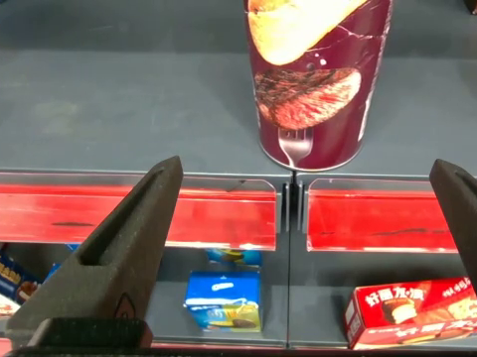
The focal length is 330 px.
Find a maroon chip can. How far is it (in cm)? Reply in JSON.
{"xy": [317, 39], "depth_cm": 13.3}
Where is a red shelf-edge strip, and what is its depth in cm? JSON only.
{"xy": [372, 221], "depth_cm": 19.2}
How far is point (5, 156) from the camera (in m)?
0.203
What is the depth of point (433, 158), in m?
0.200
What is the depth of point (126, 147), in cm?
20.8
